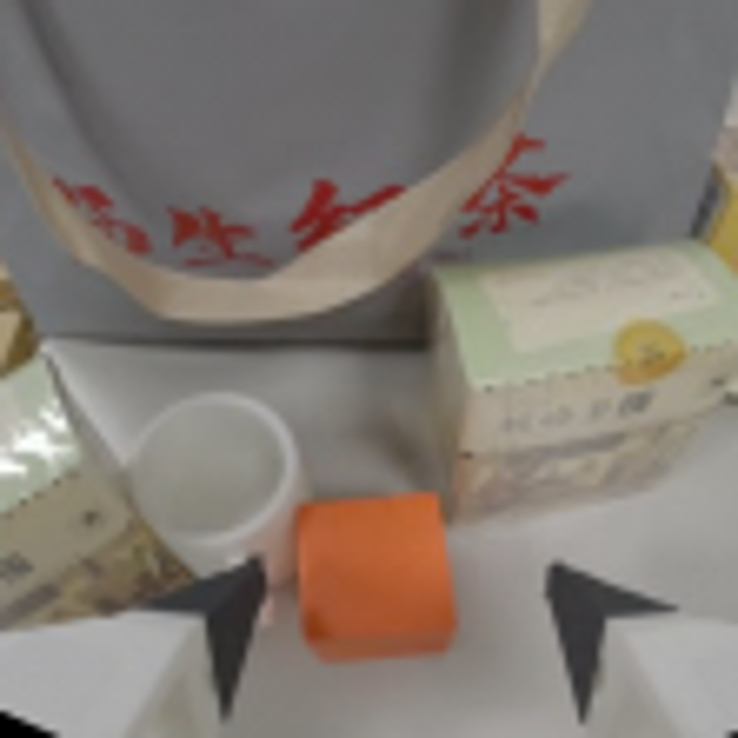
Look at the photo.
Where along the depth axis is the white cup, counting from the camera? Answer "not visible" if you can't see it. roughly 0.245 m
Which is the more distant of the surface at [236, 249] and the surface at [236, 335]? the surface at [236, 335]
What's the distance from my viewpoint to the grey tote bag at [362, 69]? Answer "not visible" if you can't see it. roughly 0.129 m
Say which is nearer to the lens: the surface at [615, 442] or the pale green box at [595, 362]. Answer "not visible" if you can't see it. the pale green box at [595, 362]
